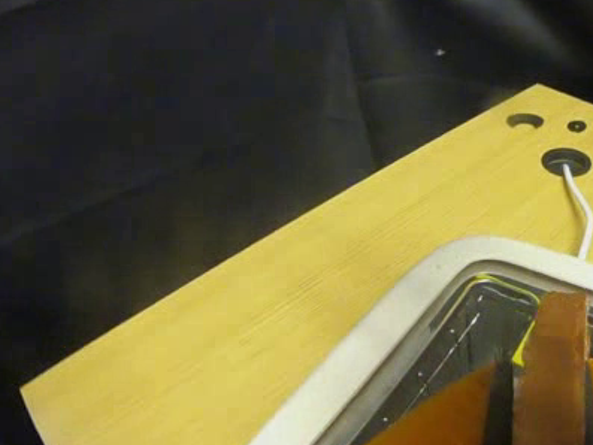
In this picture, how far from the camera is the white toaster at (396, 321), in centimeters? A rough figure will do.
Roughly 16 cm.
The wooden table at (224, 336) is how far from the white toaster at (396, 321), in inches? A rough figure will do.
I'd say 10 in.
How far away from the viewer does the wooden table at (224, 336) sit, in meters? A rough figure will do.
Somewhere near 0.38 m.
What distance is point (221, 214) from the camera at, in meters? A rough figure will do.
Point (221, 214) sits about 0.82 m away.
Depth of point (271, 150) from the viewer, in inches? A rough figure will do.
Maybe 32 in.
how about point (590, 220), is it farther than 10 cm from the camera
yes
